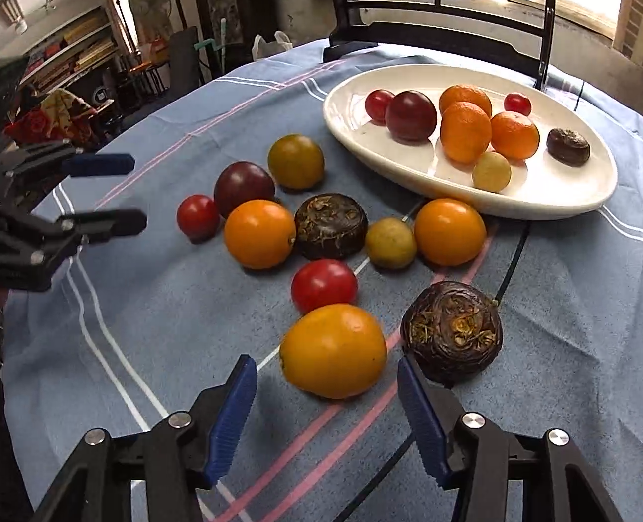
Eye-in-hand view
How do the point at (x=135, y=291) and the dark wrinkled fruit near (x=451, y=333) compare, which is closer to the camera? dark wrinkled fruit near (x=451, y=333)
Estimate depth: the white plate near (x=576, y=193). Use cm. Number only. 16.2
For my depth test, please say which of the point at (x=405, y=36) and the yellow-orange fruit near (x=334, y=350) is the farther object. point at (x=405, y=36)
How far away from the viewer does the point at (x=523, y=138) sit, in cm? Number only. 17.7
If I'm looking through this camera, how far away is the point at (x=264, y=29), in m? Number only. 1.219
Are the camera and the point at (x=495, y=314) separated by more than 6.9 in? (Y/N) N
